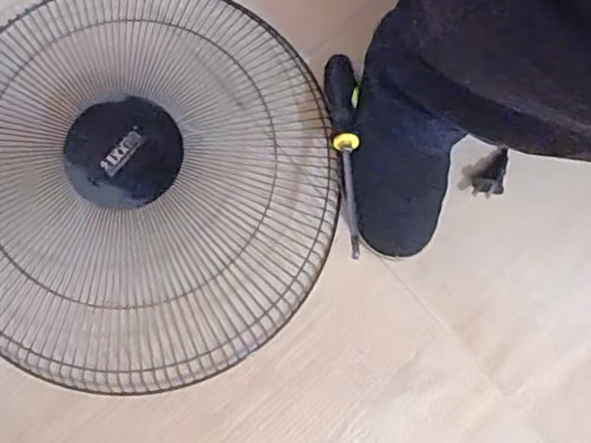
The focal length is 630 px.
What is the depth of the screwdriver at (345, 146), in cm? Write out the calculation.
Edge pixels: (343, 55), (351, 257)
Actual size parallel to the image plane ≈ 18.7 cm
Apparent size = √((351 - 343)² + (257 - 55)²) = 202 px
Distance from the camera = focal length × actual size / apparent size = 630 × 18.7 / 202 = 58.3 cm
